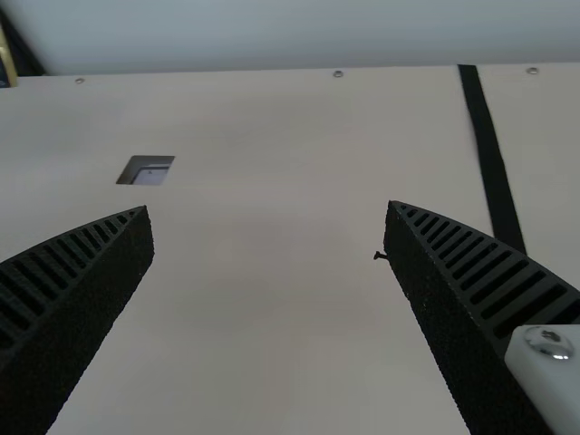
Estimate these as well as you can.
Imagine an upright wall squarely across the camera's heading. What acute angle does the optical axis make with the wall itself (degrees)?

38

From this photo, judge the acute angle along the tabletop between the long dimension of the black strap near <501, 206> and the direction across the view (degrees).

80

